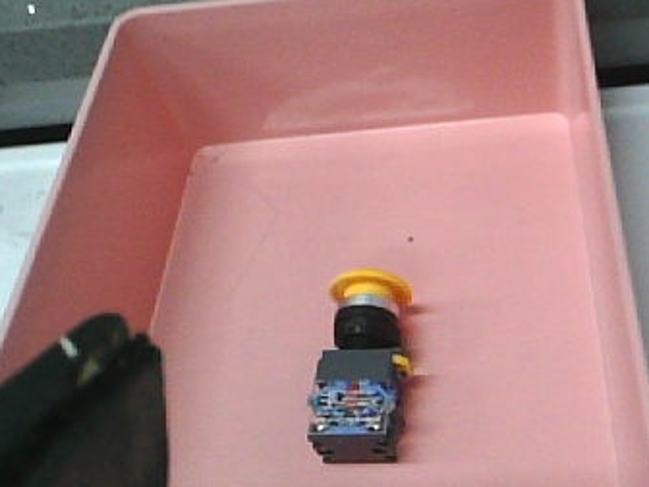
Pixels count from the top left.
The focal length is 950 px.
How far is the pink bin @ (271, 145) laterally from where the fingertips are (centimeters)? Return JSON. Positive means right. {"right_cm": -10.3}
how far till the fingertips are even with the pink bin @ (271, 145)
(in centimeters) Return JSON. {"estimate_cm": 40.9}
